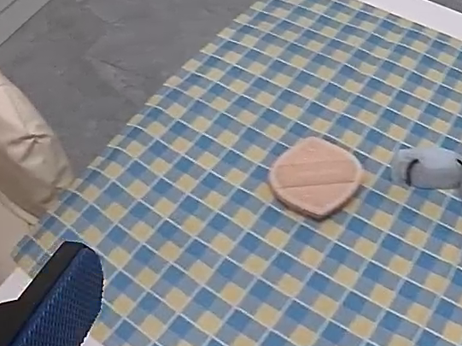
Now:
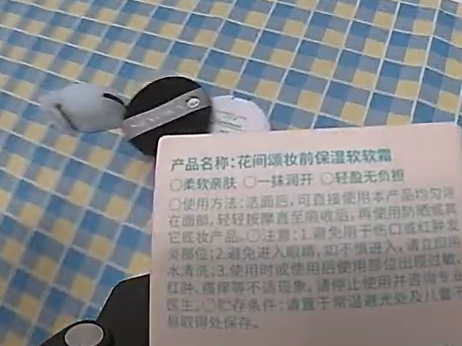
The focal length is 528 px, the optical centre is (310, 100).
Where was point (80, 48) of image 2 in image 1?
[402, 115]
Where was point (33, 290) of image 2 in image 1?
[367, 313]
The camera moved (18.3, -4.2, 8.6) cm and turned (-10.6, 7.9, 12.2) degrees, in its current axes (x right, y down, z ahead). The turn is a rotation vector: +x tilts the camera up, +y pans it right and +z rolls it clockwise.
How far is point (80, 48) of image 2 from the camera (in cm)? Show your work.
Same point in image 1: (402, 115)
Lens distortion: too large to triangulate
Depth by eye: about 37.0 cm
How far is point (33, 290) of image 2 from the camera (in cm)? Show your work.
Same point in image 1: (367, 313)
Lens distortion: too large to triangulate
Depth by eye: about 27.5 cm
